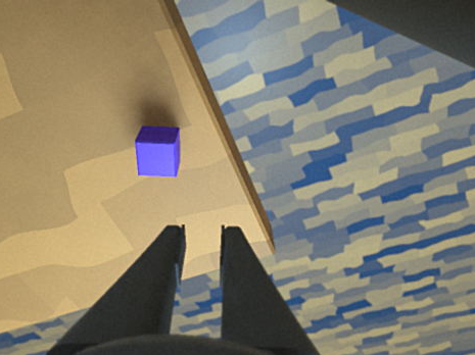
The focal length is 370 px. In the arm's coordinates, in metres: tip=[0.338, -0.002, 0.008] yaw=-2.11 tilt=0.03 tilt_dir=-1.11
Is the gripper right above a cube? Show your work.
Cube: pixel (157, 151)
Going straight down, the gripper lands at: (210, 160)
Error right in the picture ≈ -0.023 m
Error up in the picture ≈ 0.013 m
Picture right, in the arm's axes = (cos(yaw), sin(yaw)) = (cos(-2.11), sin(-2.11)) = (-0.513, -0.858)
Picture up, in the arm's axes = (-sin(yaw), cos(yaw)) = (0.858, -0.513)
Move = error right × picture right + error up × picture up = -0.023 × (-0.513, -0.858) + 0.013 × (0.858, -0.513) = (0.023, 0.013) m
New position = tip + move = (0.338, -0.002) + (0.023, 0.013) = (0.361, 0.011) m
Distance to move = √(0.023² + 0.013²) = 0.026 m
Lined up (within 0.02 m)? 0.026 ≥ 0.02, so no
